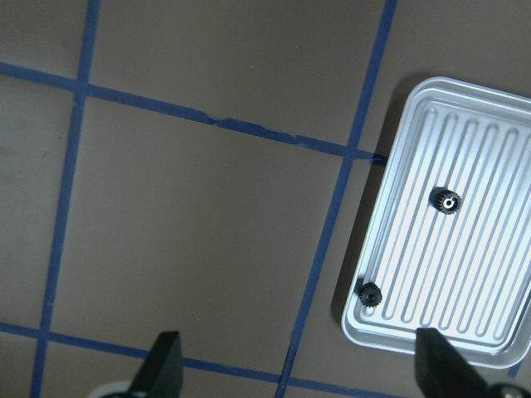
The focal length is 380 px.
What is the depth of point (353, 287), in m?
0.361
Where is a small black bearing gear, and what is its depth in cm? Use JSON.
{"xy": [369, 293], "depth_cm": 36.2}
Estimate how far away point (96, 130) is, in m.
0.333
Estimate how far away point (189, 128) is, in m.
0.335
